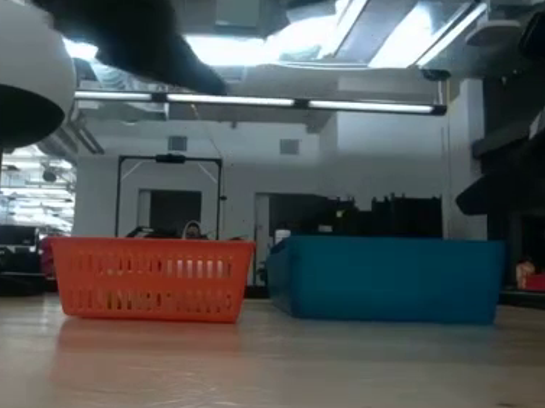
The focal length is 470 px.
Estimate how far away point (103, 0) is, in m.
0.26
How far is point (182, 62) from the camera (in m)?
0.33
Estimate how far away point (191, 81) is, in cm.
33.6
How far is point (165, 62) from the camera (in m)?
0.33
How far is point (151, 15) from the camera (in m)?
0.31
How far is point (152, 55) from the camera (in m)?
0.33
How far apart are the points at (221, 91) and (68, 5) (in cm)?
12.3
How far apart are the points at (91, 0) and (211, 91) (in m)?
0.11
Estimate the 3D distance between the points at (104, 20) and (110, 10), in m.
0.02
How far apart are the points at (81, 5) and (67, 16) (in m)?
0.01
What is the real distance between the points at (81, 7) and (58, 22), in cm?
1.5
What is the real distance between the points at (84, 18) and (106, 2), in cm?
2.7
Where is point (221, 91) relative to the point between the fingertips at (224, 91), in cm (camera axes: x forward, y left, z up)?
-0.4, 0.2, -0.1
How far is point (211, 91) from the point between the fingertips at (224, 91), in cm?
1.1
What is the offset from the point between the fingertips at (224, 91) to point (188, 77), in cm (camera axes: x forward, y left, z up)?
-1.0, 2.6, 0.8
